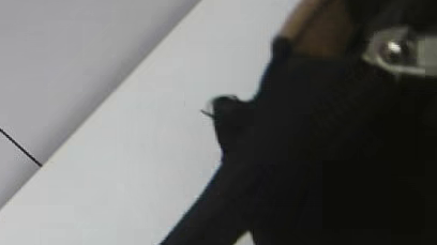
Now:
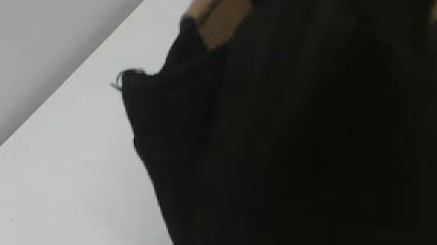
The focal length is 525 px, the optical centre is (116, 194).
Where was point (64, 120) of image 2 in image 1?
[133, 108]
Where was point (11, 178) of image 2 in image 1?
[81, 168]
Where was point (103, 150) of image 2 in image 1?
[174, 139]
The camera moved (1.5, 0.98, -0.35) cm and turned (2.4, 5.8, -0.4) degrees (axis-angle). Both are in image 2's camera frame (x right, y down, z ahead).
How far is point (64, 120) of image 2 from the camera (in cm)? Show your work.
In image 1: (133, 108)
Lens distortion: small
Corrected for the turn = (133, 108) rotated by (-2.4, -5.8, 0.4) degrees = (80, 130)
Disparity in x = 80 - 64 = 16 px
Pixels from centre = 80 - 116 = -36 px
Depth = (focal length · move right - pixels from centre · move ahead) / disparity = (525 · 1.5 - (-36) · (-0.35)) / 16 = (787.5 - 12.6) / 16 = 774.9 / 16 = 48.4 cm
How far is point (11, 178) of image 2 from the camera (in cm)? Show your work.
In image 1: (81, 168)
Lens distortion: small
Corrected for the turn = (81, 168) rotated by (-2.4, -5.8, 0.4) degrees = (27, 189)
Disparity in x = 27 - 11 = 16 px
Pixels from centre = 27 - 116 = -89 px
Depth = (focal length · move right - pixels from centre · move ahead) / disparity = (525 · 1.5 - (-89) · (-0.35)) / 16 = (787.5 - 31.15) / 16 = 756.35 / 16 = 47.3 cm
